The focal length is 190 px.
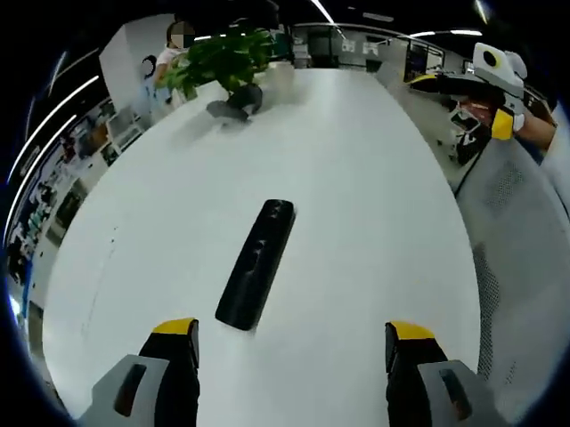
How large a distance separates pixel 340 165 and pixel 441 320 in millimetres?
256

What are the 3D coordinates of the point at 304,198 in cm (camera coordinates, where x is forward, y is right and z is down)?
(24.4, 1.3, -4.0)

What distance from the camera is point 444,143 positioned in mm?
1728

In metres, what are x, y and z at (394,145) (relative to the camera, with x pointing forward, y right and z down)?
(0.309, 0.200, -0.167)

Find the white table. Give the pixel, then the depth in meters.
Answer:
(356, 178), 0.259 meters

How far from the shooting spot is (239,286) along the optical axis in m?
0.169

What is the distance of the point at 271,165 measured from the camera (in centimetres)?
29.4

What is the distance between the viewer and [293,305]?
0.555 feet

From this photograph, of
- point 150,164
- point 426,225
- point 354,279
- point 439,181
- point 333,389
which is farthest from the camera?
point 150,164

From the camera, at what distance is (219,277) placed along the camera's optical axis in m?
0.191

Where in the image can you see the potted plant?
[223, 62]

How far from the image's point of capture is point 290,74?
16.15 inches

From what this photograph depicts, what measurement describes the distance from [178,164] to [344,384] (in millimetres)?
472

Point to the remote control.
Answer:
[256, 263]

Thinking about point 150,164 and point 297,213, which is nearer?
point 297,213

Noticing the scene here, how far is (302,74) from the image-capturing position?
33.20 inches

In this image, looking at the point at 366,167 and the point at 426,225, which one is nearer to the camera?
the point at 426,225

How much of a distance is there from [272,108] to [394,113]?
0.359 metres

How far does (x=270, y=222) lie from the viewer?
0.208 metres

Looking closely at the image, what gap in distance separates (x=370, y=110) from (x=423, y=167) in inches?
10.63
